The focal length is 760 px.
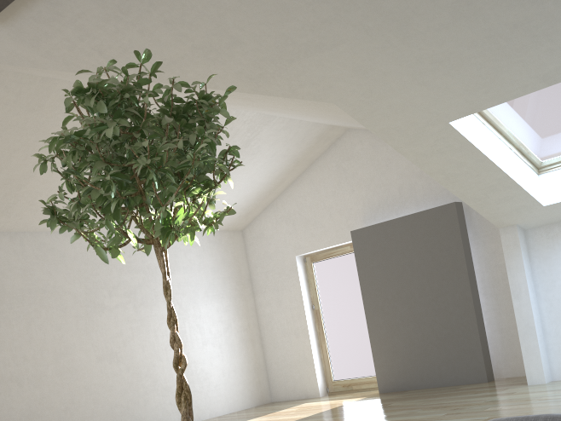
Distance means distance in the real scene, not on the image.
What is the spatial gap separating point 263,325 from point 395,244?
295 cm

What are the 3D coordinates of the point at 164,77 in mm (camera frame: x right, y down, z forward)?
(-929, -1050, 6255)

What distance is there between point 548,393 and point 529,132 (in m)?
2.46

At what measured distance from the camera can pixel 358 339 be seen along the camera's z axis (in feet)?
35.7

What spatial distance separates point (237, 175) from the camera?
1050cm

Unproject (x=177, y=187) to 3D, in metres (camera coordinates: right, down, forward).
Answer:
(-0.37, -0.08, 2.77)

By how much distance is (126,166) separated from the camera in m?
2.63

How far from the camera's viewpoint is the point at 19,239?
9.16 meters

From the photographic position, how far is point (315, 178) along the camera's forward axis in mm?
11182

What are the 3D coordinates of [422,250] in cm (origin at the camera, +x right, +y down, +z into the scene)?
(180, 52, 963)

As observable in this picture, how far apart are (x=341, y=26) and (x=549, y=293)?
4.08m

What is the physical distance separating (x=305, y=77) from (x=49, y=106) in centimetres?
284

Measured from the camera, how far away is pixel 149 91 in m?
2.56

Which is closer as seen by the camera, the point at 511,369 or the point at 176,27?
the point at 176,27

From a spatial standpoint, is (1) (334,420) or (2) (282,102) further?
(1) (334,420)

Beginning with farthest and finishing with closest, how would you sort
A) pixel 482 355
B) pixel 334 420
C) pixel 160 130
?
1. pixel 482 355
2. pixel 334 420
3. pixel 160 130

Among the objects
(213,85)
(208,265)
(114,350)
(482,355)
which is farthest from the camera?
(208,265)

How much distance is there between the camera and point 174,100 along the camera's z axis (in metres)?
2.84

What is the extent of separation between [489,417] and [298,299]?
5.45 meters

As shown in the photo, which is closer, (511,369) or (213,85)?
(213,85)

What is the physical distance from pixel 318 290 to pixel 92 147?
9088 mm

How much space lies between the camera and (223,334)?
36.9 feet

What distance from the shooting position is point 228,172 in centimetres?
270
